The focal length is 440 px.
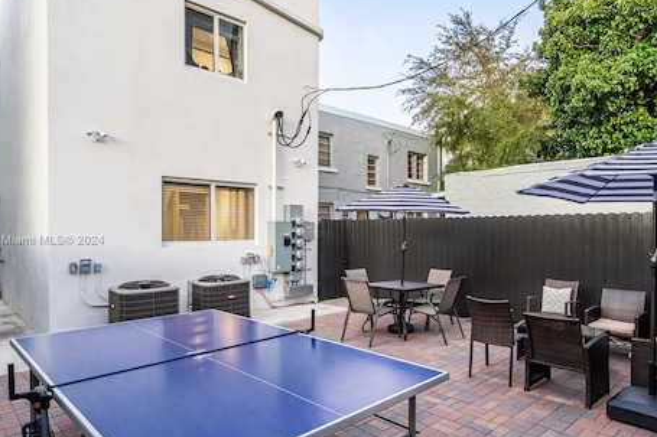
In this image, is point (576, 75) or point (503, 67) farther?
point (503, 67)

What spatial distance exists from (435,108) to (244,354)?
13.5 m

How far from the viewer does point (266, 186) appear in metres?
9.20

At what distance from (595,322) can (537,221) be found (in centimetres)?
207

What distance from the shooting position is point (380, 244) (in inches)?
393

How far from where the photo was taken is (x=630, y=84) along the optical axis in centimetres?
1038

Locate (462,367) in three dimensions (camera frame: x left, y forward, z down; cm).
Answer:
(-165, 507, 182)

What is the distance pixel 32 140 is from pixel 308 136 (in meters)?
4.85

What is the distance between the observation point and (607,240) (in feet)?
20.2

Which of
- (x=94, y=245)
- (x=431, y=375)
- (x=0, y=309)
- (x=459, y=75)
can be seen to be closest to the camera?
(x=431, y=375)

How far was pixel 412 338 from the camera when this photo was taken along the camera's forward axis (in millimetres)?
6572

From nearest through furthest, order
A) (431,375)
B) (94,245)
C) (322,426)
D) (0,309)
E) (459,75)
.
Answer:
(322,426) → (431,375) → (94,245) → (0,309) → (459,75)

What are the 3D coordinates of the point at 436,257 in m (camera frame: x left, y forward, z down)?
(-2.23, 8.66, 0.80)

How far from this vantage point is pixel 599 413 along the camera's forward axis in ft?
12.0

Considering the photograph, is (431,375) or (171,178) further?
(171,178)

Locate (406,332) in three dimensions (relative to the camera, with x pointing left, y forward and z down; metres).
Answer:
(-1.24, 6.65, 1.79)

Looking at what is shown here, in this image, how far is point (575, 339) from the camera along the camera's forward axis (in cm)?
383

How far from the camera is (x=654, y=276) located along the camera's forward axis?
342 cm

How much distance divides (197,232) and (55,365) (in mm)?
5604

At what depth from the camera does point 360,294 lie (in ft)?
20.8

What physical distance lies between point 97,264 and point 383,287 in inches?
173

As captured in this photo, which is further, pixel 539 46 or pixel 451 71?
pixel 451 71

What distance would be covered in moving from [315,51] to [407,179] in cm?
860
